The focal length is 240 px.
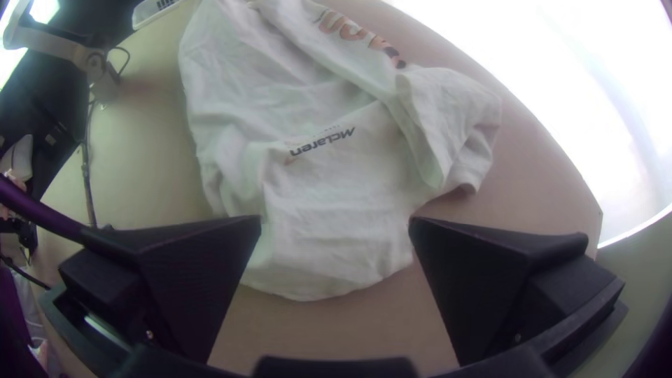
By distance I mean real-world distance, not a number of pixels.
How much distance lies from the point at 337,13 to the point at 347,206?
38.9 centimetres

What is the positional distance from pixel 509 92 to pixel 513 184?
8.78 inches

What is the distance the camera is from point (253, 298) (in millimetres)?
212

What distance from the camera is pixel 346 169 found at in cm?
27.2

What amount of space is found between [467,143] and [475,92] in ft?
0.25

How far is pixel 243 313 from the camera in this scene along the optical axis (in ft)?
0.66

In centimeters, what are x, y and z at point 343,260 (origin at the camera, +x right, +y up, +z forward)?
(0.6, -9.4, 21.4)

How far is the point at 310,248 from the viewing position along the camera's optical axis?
0.21 metres

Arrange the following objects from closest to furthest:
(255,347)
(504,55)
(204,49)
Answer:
1. (255,347)
2. (204,49)
3. (504,55)

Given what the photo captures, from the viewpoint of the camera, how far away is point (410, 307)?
21.6cm

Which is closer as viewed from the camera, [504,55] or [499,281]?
[499,281]

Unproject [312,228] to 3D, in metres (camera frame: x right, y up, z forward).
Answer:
(-0.023, -0.064, 0.219)

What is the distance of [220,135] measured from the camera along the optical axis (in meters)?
0.27

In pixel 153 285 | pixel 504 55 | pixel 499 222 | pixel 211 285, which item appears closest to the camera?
pixel 153 285

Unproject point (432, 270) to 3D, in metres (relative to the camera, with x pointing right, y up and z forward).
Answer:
(0.038, -0.044, 0.084)

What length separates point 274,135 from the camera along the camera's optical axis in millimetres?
282

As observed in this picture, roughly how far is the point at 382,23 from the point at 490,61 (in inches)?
13.20

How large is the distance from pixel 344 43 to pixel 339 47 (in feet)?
0.05

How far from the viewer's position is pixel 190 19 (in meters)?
0.46

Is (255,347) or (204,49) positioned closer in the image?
(255,347)

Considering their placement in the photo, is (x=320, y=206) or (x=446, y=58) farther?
(x=446, y=58)

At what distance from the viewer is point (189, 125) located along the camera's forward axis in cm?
30.5

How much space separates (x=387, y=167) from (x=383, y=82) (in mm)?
118
